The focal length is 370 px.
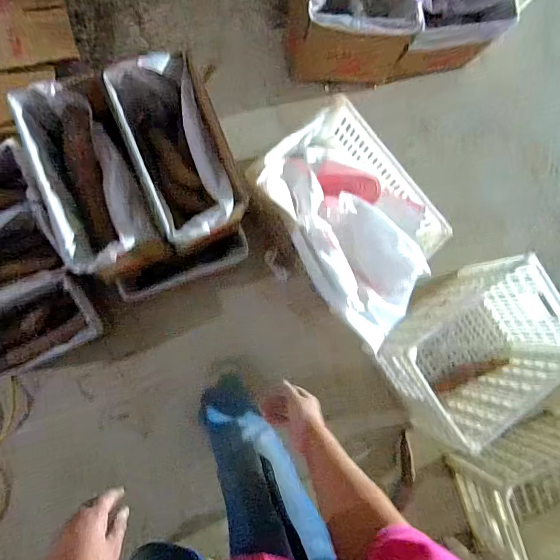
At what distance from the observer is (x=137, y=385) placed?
1138 mm

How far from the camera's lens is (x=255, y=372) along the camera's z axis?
129.1 centimetres

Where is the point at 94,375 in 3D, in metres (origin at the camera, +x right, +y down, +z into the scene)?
(-0.564, 0.296, 1.095)

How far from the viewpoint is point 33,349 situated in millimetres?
1013

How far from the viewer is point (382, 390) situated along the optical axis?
4.044ft

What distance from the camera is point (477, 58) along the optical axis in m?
1.305

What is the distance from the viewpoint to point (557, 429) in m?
1.288

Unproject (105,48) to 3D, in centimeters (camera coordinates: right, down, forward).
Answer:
(-53.0, -68.8, 119.1)

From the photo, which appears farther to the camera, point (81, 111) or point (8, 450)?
point (8, 450)

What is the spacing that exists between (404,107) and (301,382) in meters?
1.017

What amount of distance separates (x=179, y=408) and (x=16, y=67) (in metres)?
1.059

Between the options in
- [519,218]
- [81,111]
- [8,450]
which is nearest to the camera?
[81,111]

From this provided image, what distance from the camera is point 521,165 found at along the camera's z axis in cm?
143.8

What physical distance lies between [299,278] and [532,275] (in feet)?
2.203

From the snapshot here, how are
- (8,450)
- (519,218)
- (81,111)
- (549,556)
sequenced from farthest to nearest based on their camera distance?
(519,218)
(549,556)
(8,450)
(81,111)

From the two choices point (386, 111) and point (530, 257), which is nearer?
point (530, 257)

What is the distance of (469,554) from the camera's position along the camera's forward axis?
44.23 inches

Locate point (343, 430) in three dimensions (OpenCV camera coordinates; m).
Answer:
(0.224, 0.541, 1.274)

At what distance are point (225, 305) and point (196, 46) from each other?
0.896 meters

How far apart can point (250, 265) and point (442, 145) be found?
2.743 ft

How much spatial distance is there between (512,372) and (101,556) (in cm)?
123.7

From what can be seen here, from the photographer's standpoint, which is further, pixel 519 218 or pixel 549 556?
pixel 519 218

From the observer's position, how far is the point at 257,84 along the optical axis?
138.2 cm
